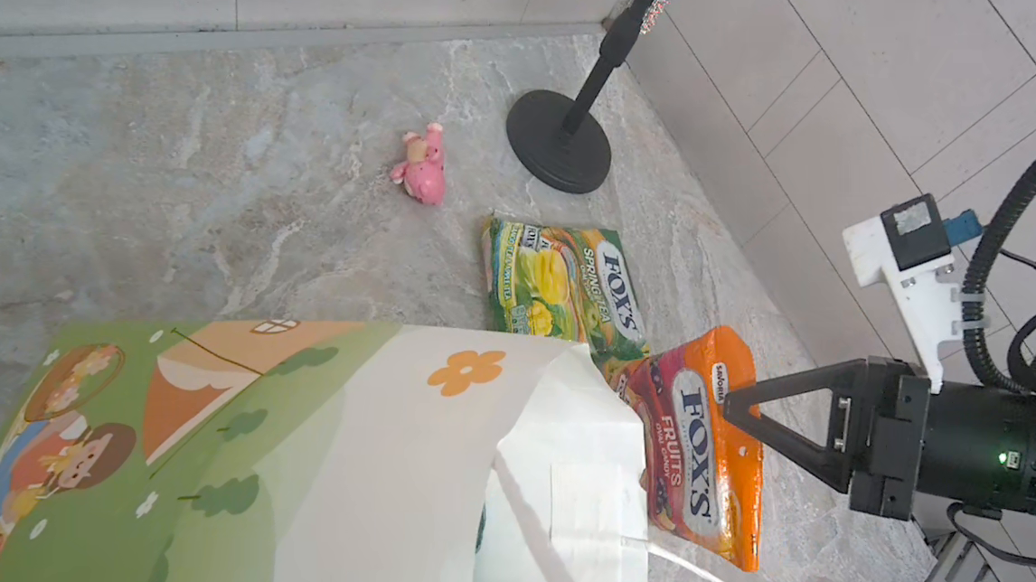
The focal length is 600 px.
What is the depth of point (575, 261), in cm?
54.5
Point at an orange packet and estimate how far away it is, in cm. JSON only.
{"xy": [703, 457], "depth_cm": 35.6}
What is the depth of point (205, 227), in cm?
42.4
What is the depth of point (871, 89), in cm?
63.6
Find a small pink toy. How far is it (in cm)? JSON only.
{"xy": [420, 171], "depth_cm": 50.7}
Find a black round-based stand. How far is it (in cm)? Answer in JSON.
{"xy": [565, 160], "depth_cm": 62.1}
